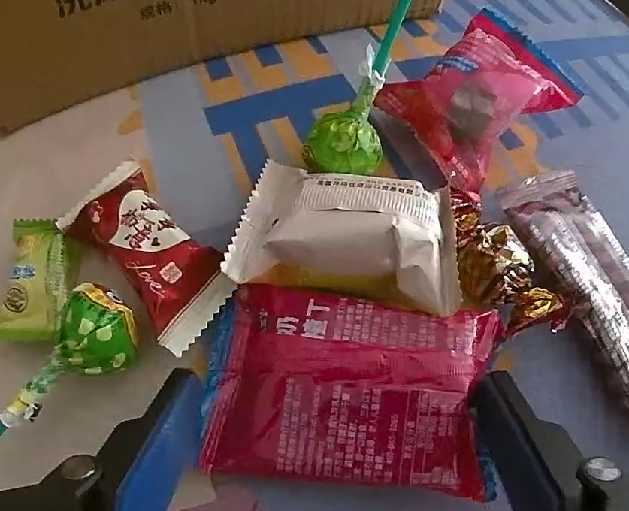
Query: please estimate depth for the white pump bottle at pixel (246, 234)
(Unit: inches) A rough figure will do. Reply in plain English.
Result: No white pump bottle in view, so I can't say.
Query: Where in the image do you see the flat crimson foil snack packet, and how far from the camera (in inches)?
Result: (346, 394), 4 in
